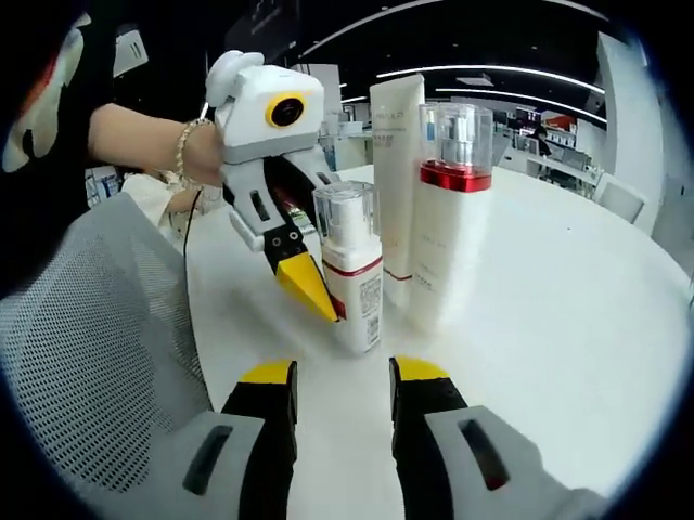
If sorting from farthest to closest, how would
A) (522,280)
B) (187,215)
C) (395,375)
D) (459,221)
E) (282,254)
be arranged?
(187,215) → (522,280) → (282,254) → (459,221) → (395,375)

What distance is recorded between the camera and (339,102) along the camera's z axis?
4040 mm

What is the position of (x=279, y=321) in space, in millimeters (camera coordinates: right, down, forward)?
(-60, 56, 205)

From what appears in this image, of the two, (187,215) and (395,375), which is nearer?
(395,375)

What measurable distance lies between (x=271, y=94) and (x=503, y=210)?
463 millimetres

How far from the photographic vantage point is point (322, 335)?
18.8 centimetres

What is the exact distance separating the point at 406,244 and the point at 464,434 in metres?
0.139

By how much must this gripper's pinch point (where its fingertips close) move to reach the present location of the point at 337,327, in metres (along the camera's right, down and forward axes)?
(-0.015, -0.010, 0.023)

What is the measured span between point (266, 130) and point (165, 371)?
22.6cm

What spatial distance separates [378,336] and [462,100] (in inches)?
249.59

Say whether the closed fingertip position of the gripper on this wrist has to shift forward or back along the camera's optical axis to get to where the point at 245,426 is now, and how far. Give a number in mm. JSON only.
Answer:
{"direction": "back", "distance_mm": 75}

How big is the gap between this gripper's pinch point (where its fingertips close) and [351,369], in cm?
3.8

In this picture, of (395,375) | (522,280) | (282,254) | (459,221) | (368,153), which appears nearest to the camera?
(395,375)

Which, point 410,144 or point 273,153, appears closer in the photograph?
point 410,144

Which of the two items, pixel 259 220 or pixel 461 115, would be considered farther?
pixel 259 220

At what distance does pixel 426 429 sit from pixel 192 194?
0.839 m

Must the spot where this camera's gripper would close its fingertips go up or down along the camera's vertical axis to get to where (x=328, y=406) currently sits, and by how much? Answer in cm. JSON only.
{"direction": "down", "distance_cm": 4.3}

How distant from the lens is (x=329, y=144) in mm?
3755

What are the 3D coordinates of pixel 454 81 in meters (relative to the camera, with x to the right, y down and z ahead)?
(2.636, -4.256, 3.696)

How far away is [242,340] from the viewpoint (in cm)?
18.6

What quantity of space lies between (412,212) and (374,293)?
62 millimetres

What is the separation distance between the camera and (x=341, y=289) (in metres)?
0.129

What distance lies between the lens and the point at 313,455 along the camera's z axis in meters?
0.102

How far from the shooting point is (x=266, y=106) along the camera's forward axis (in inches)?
4.37

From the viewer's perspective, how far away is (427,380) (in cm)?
8.1

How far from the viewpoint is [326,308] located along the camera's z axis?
5.33 inches

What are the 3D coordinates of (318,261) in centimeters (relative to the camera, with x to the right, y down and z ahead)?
(-3.1, 0.0, 28.4)
